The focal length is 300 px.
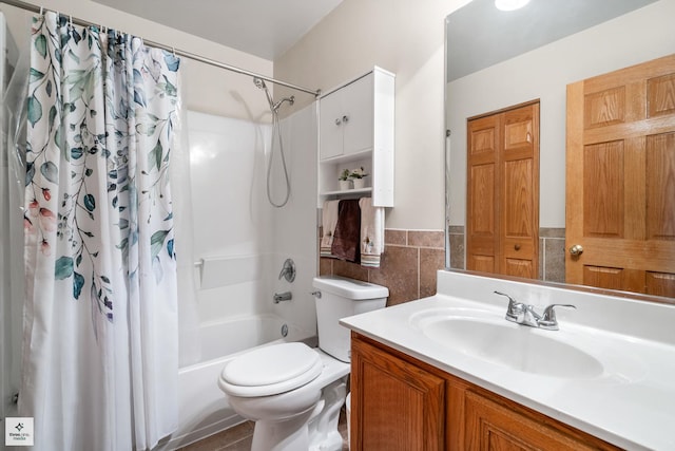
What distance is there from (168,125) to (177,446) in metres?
1.61

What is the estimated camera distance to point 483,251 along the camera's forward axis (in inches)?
45.9

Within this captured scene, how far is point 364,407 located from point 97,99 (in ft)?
5.05

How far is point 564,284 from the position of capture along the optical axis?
956 millimetres

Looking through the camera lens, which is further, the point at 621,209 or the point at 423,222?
the point at 423,222

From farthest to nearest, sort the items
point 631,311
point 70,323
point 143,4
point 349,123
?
1. point 143,4
2. point 349,123
3. point 70,323
4. point 631,311

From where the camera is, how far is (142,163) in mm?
1314

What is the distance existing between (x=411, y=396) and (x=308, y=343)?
4.00 ft

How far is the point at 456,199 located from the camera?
1.24 m

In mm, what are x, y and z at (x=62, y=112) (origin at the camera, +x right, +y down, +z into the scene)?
(-1083, -445, 1180)

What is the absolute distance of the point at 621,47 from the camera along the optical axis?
866 mm

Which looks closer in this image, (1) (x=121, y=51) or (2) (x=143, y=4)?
(1) (x=121, y=51)

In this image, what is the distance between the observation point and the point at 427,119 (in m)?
1.33

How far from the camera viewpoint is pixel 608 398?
0.54 m

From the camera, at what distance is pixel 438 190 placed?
1.30 meters

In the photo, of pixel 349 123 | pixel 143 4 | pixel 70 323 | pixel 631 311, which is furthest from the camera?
pixel 143 4

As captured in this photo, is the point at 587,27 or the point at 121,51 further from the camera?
the point at 121,51

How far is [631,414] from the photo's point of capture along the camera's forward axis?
1.62ft

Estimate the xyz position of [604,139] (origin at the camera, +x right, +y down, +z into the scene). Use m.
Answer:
(0.78, -0.25, 0.88)

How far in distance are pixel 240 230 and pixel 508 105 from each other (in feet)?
6.41

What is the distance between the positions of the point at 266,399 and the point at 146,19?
2437mm

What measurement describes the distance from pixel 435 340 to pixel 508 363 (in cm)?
24

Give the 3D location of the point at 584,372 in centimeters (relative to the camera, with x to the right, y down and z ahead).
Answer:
(62, 37, 75)
